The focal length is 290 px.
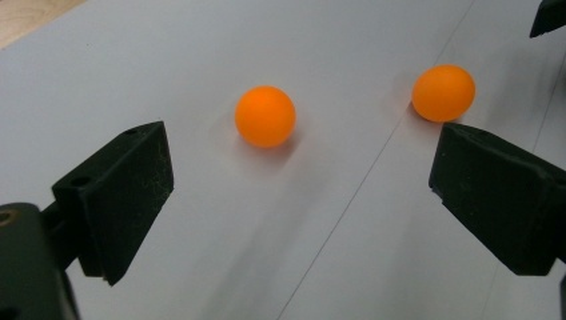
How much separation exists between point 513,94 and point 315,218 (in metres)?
0.204

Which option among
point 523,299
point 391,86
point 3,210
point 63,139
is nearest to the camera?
point 3,210

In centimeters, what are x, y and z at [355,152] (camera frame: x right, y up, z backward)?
(5.2, 0.5, -20.5)

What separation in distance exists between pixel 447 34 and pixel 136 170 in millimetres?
304

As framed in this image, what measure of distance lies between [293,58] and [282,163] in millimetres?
102

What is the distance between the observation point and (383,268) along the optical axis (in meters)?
0.169

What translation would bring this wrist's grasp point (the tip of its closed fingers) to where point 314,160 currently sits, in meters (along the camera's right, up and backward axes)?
(0.017, -0.005, -0.092)

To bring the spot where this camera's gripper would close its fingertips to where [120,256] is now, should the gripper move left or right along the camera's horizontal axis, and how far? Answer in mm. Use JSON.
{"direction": "left", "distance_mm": 44}

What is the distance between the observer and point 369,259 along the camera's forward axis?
0.171 meters

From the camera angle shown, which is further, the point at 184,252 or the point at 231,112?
the point at 231,112

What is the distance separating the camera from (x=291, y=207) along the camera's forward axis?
183mm

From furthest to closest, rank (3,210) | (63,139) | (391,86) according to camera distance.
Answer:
(391,86) > (63,139) > (3,210)

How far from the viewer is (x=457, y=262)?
0.566 ft

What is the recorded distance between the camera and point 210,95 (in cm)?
22.2

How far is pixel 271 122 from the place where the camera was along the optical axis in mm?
174

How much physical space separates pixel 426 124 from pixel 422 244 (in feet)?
0.307

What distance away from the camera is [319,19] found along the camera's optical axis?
273 millimetres

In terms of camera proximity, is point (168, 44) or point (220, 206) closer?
point (220, 206)

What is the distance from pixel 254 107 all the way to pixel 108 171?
0.115 metres

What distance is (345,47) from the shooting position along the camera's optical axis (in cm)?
25.6

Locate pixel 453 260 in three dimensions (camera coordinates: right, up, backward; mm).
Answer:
(102, -60, -173)

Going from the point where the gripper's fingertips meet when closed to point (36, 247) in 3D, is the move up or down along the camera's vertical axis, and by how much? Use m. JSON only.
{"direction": "down", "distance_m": 0.020}

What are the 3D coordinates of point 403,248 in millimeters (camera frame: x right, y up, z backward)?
(73, -54, -175)

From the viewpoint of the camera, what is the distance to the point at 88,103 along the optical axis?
0.696ft

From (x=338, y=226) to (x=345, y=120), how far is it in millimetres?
82

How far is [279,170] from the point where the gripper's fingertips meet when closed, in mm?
89
